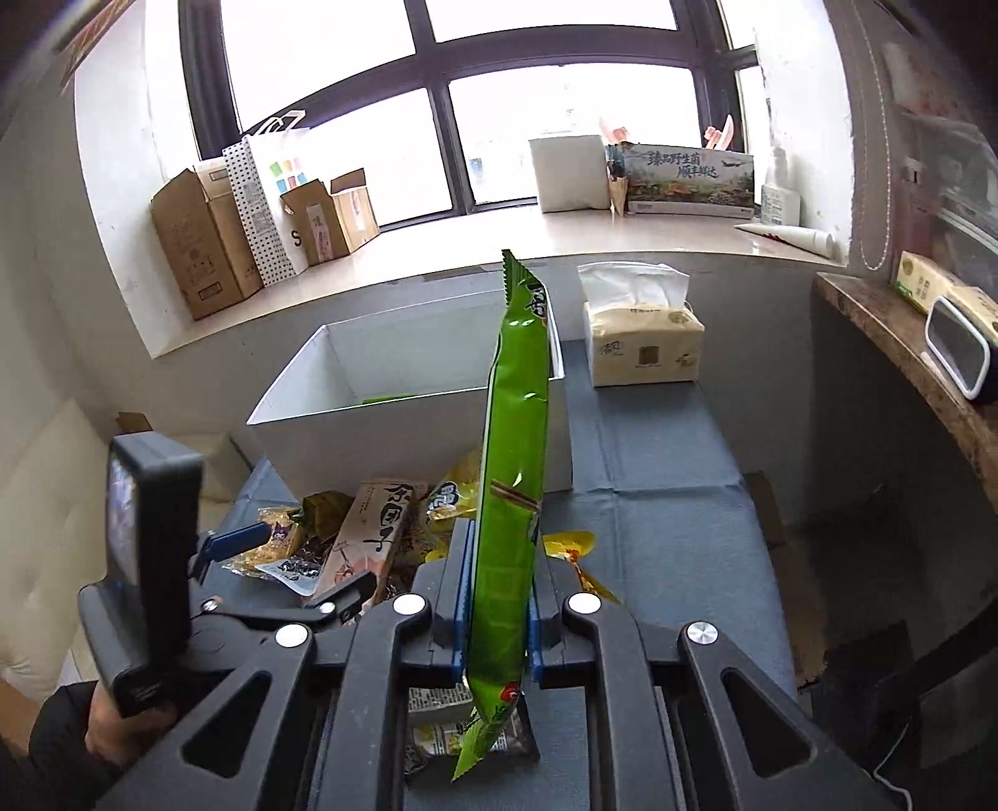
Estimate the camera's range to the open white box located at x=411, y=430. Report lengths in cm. ~30.0 cm
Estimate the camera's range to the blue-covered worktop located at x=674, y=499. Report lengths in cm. ~30.7 cm
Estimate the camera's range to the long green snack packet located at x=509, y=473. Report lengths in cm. ~8.7 cm
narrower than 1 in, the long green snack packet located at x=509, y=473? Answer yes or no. yes
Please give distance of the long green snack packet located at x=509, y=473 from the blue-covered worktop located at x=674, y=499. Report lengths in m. ~0.275 m
